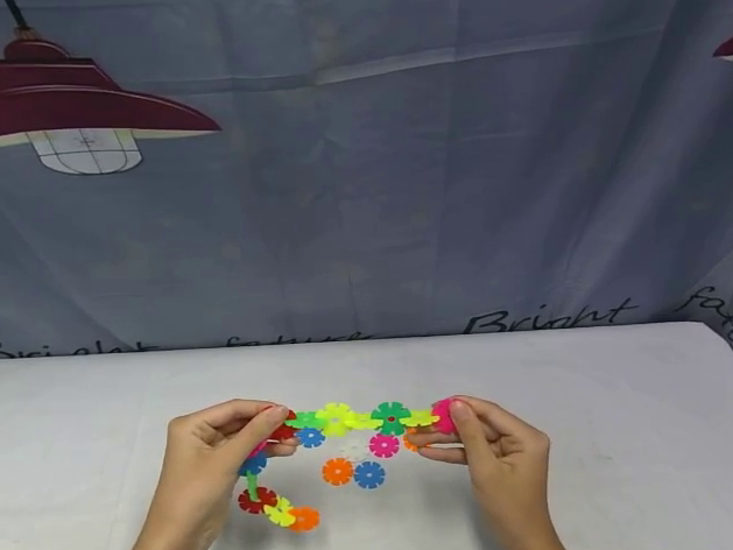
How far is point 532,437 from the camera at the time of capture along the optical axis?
1.300ft

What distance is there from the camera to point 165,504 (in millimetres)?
373

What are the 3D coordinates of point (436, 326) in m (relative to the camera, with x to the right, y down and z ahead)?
(0.089, 0.073, 0.682)

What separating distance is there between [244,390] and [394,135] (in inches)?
15.05

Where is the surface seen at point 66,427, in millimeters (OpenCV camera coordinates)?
(-337, 190, 606)

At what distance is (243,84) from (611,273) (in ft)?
1.578

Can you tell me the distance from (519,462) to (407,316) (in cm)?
28.7

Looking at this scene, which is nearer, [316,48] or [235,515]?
[316,48]

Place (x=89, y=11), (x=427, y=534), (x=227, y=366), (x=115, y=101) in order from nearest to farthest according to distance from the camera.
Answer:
(x=89, y=11) → (x=115, y=101) → (x=427, y=534) → (x=227, y=366)

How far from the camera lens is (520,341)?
709mm

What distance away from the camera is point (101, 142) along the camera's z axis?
1.442 ft

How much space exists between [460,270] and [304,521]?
324 millimetres

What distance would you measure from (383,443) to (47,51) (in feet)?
1.563

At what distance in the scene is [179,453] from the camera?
39.9 cm

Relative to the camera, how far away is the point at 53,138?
43.3 cm

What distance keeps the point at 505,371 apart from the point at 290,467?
0.948 ft

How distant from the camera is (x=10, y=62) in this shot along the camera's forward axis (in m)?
0.390

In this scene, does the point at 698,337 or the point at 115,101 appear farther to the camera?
the point at 698,337

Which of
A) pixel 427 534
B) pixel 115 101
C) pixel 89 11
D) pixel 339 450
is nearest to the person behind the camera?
pixel 89 11

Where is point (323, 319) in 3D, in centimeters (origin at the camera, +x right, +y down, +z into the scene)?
(-5.1, 6.1, 65.9)

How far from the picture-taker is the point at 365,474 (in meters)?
0.558

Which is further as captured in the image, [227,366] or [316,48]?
[227,366]

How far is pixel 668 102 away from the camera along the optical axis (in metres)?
0.505
